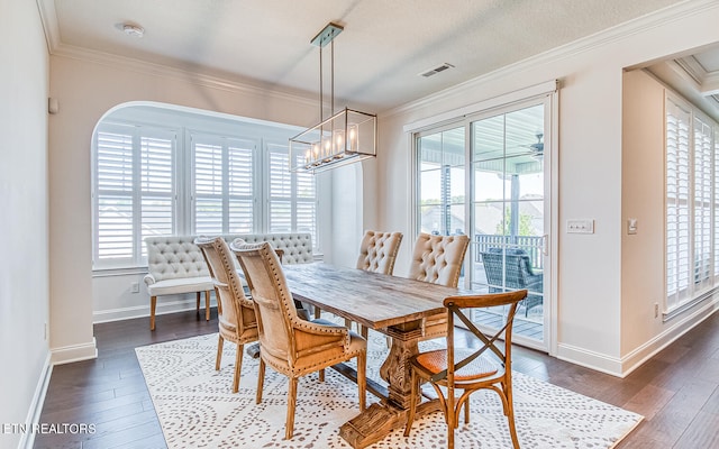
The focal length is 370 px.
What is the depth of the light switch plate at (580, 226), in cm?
305.3
